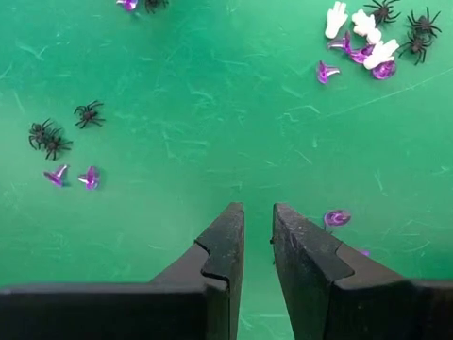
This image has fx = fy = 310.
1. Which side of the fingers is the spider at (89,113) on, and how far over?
Left: 6.3 inches.
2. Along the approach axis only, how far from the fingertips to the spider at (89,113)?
8.7 inches.
